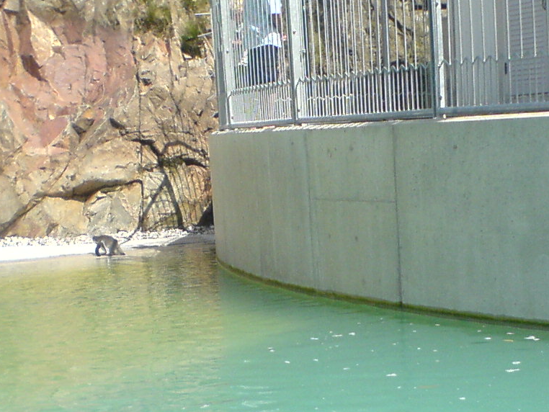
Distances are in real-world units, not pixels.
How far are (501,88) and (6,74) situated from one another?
11853 mm

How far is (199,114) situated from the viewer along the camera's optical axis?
18254 mm

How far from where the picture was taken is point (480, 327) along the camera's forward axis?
27.6ft

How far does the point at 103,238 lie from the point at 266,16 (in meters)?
4.93

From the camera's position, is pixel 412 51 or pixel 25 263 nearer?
pixel 412 51

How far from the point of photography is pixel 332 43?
1038 centimetres

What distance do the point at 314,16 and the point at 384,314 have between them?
3.15 meters

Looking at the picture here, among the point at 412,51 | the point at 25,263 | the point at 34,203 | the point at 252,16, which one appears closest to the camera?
the point at 412,51

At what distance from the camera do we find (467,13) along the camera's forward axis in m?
9.01

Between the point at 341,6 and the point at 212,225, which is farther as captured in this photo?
the point at 212,225

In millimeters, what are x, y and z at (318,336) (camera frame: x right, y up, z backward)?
(352, -1057, -8528)

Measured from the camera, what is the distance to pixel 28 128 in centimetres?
1820

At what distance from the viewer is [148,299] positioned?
432 inches

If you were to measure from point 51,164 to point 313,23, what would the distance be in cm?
846

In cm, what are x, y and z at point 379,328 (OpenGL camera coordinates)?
(87, -101, -870)

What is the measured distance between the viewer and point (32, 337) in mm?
9277

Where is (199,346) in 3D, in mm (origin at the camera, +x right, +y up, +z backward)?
(-591, -1119, -8414)

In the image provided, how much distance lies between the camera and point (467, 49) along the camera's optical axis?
357 inches

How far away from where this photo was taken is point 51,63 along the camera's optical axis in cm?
1880

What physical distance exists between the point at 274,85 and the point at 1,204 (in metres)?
7.56

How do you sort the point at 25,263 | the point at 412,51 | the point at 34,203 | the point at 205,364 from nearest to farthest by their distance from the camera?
the point at 205,364 < the point at 412,51 < the point at 25,263 < the point at 34,203

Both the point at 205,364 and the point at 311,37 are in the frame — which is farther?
the point at 311,37

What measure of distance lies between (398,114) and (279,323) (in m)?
2.10
